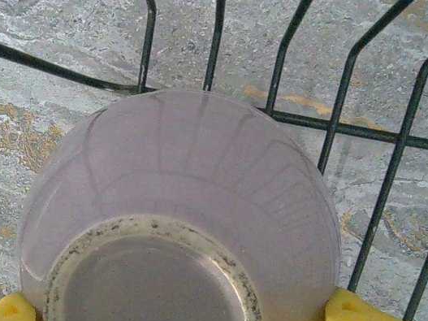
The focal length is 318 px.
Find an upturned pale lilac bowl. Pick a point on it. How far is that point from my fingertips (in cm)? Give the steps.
Where the fingertips would meet: pixel (177, 315), depth ≈ 9.3 cm
Upturned pale lilac bowl: pixel (181, 203), depth ≈ 6.8 cm
Ahead = object depth - fingertip depth = 6.8 - 9.3 = -2.5 cm
Right of the fingertips ≈ 0.1 cm
Down from the fingertips ≈ -3.4 cm
Distance = √(ahead² + right² + down²) = √((-2.5)² + 0.1² + (-3.4)²) = 4.2 cm
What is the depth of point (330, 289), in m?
0.084
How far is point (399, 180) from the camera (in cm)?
14.3
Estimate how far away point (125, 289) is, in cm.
7.1
